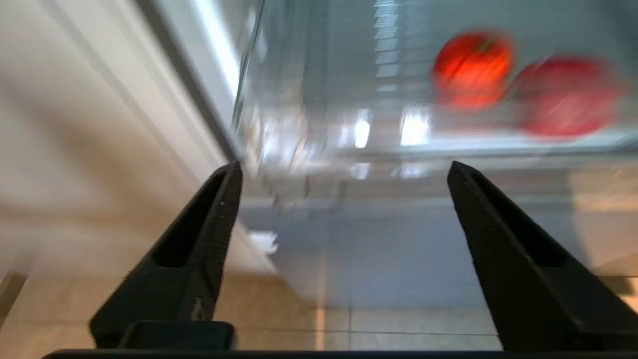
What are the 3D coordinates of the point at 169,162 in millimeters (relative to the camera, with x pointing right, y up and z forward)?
(-197, 22, 428)

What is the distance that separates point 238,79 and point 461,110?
0.241 m

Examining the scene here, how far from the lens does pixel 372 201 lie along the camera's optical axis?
1.209ft

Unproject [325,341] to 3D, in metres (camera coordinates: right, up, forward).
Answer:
(0.024, -0.507, 1.008)

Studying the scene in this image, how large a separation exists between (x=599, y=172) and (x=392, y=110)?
0.247m

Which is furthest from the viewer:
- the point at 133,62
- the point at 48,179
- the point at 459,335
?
the point at 459,335

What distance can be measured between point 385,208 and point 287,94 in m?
0.166

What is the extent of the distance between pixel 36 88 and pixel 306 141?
271 mm

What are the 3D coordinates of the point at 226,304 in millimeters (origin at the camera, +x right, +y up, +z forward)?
(-309, -424, 1094)

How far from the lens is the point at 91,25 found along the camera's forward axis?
0.253 meters

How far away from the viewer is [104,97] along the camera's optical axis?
0.323m

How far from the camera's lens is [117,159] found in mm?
424

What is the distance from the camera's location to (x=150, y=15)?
0.805 feet

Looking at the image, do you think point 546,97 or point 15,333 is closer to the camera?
point 546,97

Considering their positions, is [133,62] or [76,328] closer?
[133,62]

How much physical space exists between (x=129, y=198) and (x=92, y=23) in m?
0.339

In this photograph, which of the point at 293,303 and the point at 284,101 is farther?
the point at 293,303

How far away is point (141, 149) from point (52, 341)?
1139 millimetres

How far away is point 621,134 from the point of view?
343 millimetres

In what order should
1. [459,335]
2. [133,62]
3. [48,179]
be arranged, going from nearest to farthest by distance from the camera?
[133,62], [48,179], [459,335]

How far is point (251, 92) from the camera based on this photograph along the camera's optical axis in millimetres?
329

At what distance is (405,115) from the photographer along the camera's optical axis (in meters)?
0.361

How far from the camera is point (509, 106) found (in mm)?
349
